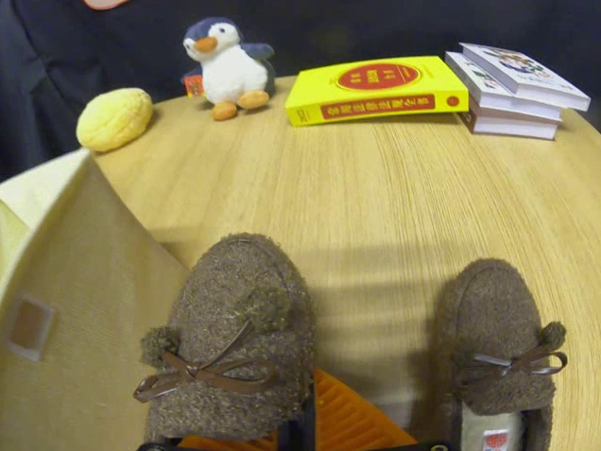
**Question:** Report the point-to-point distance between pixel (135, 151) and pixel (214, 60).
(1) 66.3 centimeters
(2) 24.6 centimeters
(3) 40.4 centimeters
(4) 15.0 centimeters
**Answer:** 2

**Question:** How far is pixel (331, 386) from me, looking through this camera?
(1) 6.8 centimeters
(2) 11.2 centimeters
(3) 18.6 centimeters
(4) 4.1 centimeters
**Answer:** 2

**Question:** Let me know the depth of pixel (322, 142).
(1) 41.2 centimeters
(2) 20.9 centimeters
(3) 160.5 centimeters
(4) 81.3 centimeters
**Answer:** 1

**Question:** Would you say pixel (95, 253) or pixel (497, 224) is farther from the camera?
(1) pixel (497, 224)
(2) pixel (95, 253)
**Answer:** 1

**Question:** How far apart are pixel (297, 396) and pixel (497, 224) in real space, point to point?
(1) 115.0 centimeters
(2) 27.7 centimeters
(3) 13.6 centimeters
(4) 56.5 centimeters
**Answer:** 2

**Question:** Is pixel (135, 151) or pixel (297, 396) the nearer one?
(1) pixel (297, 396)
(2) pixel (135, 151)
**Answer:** 1

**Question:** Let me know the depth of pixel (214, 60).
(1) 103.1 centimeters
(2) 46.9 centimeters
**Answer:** 2

